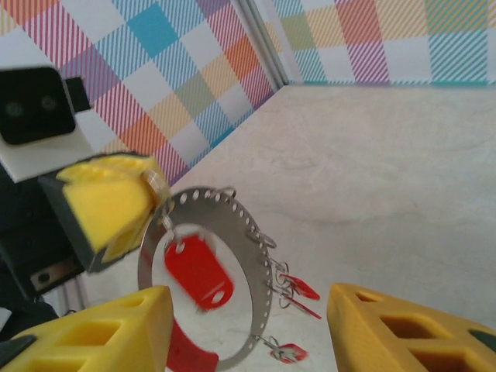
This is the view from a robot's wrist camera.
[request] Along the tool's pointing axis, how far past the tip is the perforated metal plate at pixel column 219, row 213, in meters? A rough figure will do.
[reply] 0.07 meters
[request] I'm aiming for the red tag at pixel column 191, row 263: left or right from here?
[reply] left
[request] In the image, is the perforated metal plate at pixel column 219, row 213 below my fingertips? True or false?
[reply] false
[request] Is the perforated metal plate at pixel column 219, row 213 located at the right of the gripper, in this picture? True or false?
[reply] false
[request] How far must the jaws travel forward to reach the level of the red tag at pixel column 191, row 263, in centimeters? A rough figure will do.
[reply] 5 centimeters
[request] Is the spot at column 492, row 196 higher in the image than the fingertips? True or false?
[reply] true
